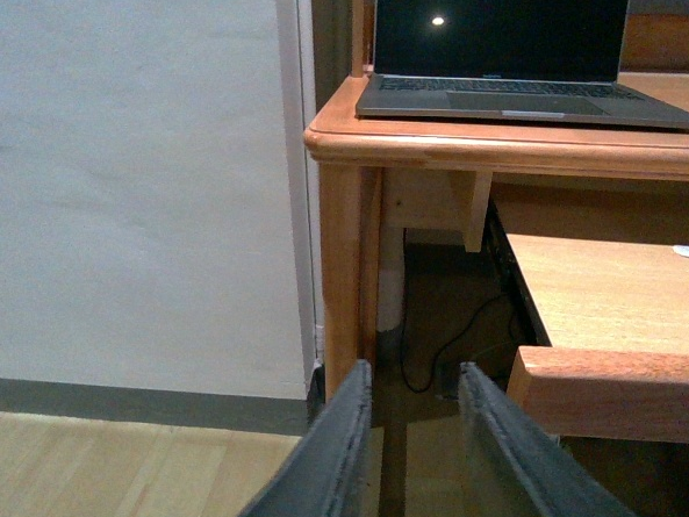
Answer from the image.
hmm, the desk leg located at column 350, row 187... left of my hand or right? left
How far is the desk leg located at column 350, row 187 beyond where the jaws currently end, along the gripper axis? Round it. 30 cm
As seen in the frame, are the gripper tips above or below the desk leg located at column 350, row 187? below
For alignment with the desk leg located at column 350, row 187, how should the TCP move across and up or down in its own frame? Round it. left by 3 cm and down by 6 cm
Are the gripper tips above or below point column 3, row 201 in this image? below
